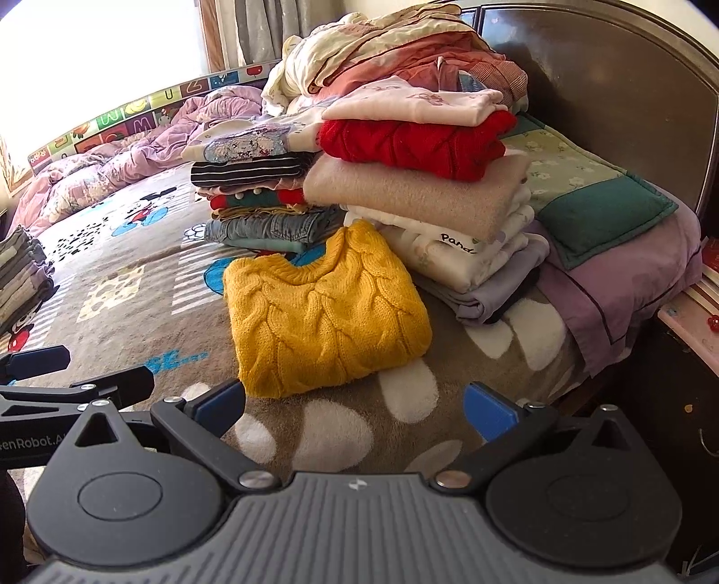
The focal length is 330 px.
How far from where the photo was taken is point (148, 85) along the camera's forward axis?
1347mm

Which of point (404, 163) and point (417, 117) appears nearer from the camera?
point (417, 117)

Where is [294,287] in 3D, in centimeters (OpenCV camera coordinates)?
(-6.6, -1.7, 36.1)

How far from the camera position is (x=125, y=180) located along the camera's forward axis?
3.992 feet

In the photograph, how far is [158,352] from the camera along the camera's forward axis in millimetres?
373

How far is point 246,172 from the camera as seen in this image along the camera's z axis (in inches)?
17.73

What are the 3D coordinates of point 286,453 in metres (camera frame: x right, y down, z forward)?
(-0.063, 0.136, 0.279)

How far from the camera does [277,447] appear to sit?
0.921 ft

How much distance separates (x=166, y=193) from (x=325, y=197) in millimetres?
846

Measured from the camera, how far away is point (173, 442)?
0.067 meters

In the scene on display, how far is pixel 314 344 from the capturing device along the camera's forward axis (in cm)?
29.0

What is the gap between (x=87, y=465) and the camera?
0.150 feet

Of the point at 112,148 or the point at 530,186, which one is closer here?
the point at 530,186

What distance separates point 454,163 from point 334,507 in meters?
0.295

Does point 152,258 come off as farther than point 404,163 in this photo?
Yes

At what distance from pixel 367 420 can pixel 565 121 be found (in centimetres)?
79.8

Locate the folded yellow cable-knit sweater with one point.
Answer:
(323,310)

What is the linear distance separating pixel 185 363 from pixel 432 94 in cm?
40.5

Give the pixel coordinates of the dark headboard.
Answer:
(605,81)
